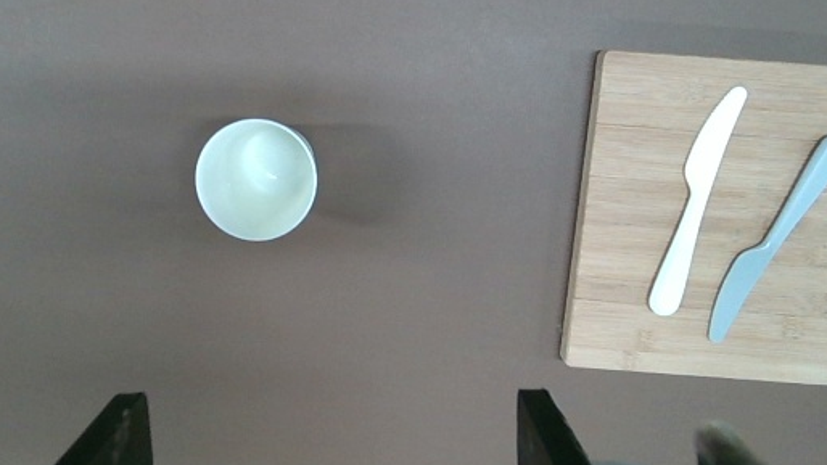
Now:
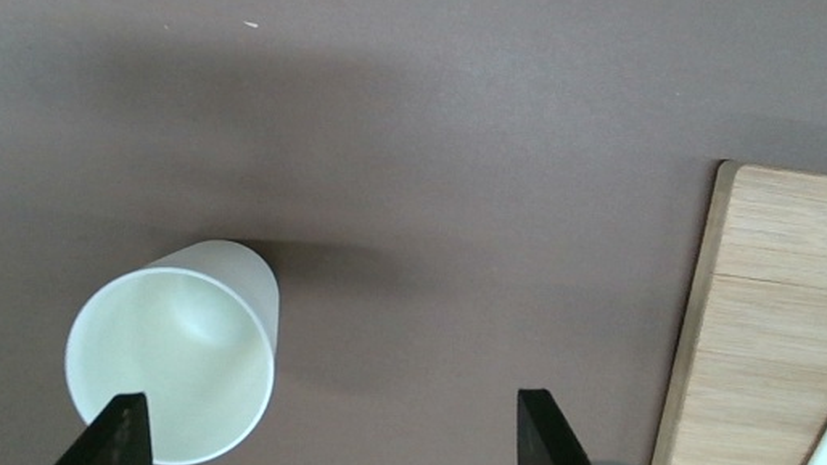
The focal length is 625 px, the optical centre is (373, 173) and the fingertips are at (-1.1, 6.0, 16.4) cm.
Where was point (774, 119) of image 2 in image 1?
[632, 21]
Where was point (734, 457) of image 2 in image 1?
[621, 248]
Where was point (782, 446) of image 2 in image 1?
[652, 238]
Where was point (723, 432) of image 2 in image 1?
[613, 230]
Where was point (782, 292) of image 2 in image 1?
[643, 132]
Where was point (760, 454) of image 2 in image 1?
[638, 244]
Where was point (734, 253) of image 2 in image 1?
[608, 108]
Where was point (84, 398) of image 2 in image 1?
[209, 207]
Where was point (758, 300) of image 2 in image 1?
[628, 139]
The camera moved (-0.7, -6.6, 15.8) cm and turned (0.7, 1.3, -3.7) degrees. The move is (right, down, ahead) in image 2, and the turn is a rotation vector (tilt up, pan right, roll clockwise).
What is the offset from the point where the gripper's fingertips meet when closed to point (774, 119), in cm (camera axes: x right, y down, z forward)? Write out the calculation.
In image 1: (632, 21)
Lens distortion: small
With the camera's turn undone = (632, 21) rotated by (-0.7, -1.3, 3.7) degrees = (624, 47)
Shift in x = 624 - 774 = -150 px
Pixels from centre = 624 - 373 = 251 px
Depth = (focal length * move right - pixels from centre * move ahead) / shift = (625 * (-0.7) - 251 * 15.8) / (-150) = (-437.5 - 3965.8) / (-150) = -4403.3 / (-150) = 29.4 cm
Right of the camera ~ 19.1 cm
Down from the camera ~ -2.5 cm
From the fingertips = (right, down, depth) - fingertips = (19.1, -2.5, 29.4) - (-1.1, 6.0, 16.4) = (20.2, -8.5, 13.0) cm
Between the fingers? no
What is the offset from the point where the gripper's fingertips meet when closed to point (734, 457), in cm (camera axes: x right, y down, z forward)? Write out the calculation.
In image 1: (621, 248)
Lens distortion: small
With the camera's turn undone = (621, 248) rotated by (-0.7, -1.3, 3.7) degrees = (600, 270)
Shift in y = 270 - 457 = -187 px
Pixels from centre = 270 - 173 = 97 px
Depth = (focal length * move down - pixels from centre * move ahead) / shift = (625 * (-6.6) - 97 * 15.8) / (-187) = (-4125 - 1532.6) / (-187) = -5657.6 / (-187) = 30.3 cm
Right of the camera ~ 17.8 cm
Down from the camera ~ 13.9 cm
From the fingertips = (right, down, depth) - fingertips = (17.8, 13.9, 30.3) - (-1.1, 6.0, 16.4) = (18.9, 7.9, 13.9) cm
Between the fingers? no
